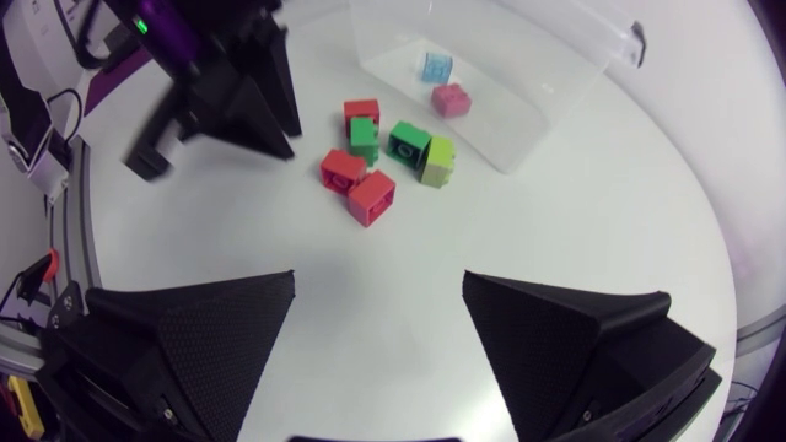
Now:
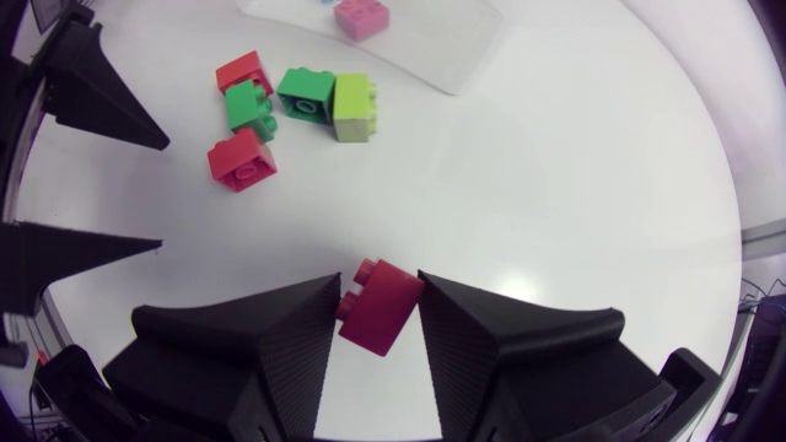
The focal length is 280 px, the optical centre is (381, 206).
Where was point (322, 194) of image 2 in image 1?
[400, 213]
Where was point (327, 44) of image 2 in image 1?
[420, 113]
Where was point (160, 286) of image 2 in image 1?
[235, 241]
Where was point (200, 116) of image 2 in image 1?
[315, 131]
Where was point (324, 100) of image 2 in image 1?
[422, 148]
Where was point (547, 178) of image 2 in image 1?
[560, 244]
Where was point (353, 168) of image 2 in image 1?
[426, 203]
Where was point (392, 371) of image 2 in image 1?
[418, 358]
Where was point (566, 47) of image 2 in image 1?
[594, 153]
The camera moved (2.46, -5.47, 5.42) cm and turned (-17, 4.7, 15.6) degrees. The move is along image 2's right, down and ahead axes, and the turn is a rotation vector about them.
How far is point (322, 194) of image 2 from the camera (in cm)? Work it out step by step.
Match in image 1: (400, 213)
Lens distortion: small
With the camera's turn undone = (400, 213) rotated by (17, -4.7, -15.6) degrees = (367, 127)
Disparity in y = 127 - 194 = -67 px
Pixels from centre = 127 - 206 = -79 px
Depth = (focal length * move down - pixels from centre * move ahead) / disparity = (280 * (-5.47) - (-79) * 5.42) / (-67) = (-1531.6 - (-428.18)) / (-67) = -1103.42 / (-67) = 16.5 cm
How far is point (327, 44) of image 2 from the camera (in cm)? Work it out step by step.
Match in image 1: (420, 113)
Lens distortion: too large to triangulate
Estimated depth ~ 19.0 cm
